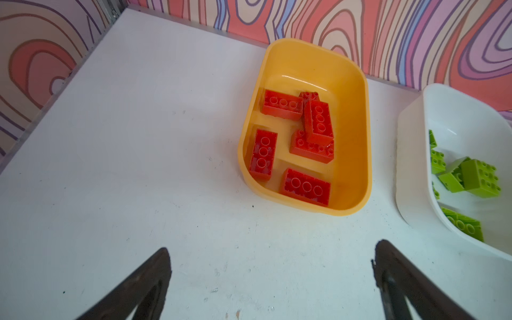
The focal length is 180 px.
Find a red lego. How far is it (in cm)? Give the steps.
Location: (265, 140)
Edge pixels: (252, 153), (273, 157)
Apparent size = sqrt((273 - 252)^2 + (157 - 153)^2) = 21 px
Actual size ≈ 3.1 cm
Depth = focal length * actual size / apparent size = 180 * 3.1 / 21 = 26.6 cm
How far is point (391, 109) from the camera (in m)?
0.359
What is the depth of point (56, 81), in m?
0.304
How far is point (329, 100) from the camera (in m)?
0.335
